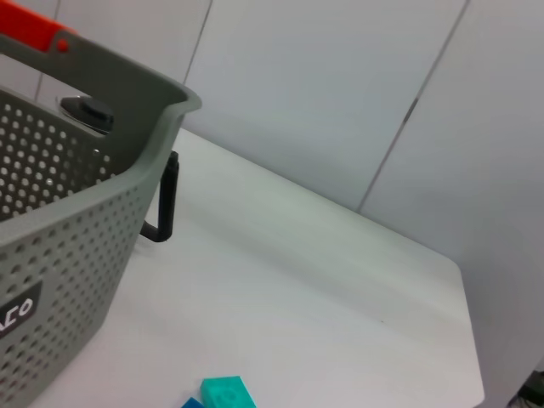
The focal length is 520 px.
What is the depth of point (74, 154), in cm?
39.9
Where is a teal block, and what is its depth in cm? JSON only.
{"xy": [222, 393], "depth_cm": 37.5}
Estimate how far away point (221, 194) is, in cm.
74.3
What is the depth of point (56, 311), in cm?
27.8
